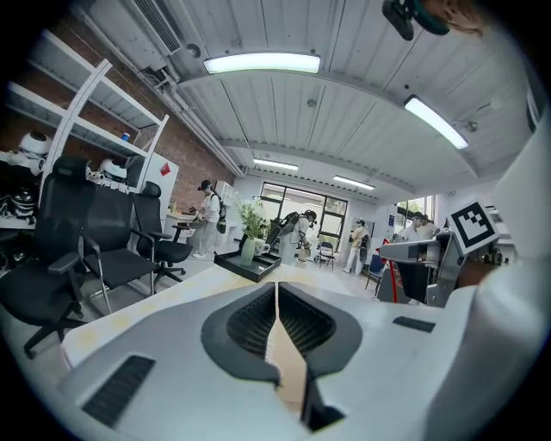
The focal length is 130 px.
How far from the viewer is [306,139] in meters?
2.475

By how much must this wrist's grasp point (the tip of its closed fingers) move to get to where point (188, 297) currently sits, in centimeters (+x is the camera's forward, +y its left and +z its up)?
(15.2, 22.7, -14.3)

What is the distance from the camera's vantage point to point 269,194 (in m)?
4.715

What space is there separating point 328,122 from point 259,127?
1.364 m

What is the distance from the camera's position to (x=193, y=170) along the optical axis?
2597 millimetres

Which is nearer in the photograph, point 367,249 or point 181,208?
point 181,208

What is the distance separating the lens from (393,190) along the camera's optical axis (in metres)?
3.250

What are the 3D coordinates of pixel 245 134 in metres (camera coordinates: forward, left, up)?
(2.701, 0.693, 1.993)

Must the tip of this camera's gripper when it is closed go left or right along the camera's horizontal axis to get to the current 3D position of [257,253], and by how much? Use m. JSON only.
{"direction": "left", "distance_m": 0.104}

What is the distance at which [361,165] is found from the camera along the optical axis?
2.754 metres

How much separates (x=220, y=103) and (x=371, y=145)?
2.928m

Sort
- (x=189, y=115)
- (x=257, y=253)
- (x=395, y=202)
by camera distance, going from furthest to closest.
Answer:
(x=395, y=202), (x=189, y=115), (x=257, y=253)

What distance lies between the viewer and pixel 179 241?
1.966 meters

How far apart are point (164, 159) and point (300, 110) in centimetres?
214.9

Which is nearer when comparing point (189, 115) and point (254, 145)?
point (189, 115)

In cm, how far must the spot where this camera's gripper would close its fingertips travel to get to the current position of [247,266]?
50.3

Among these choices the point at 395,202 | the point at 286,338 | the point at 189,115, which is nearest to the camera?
the point at 286,338

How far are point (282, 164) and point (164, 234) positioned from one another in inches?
114.71

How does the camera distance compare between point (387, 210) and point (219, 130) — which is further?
point (387, 210)

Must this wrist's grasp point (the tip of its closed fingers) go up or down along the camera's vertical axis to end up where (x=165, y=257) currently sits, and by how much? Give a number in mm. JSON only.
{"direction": "down", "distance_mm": 336}

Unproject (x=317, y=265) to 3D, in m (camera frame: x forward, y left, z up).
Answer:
(3.818, -1.302, -1.438)

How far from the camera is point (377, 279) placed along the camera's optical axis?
299.5 centimetres

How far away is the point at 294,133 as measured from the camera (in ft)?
7.671

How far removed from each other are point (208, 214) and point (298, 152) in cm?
241.9

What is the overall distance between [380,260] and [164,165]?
431.2 cm

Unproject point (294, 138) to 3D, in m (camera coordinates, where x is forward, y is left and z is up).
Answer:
(2.511, -0.400, 1.747)

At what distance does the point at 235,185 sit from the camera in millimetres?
4743
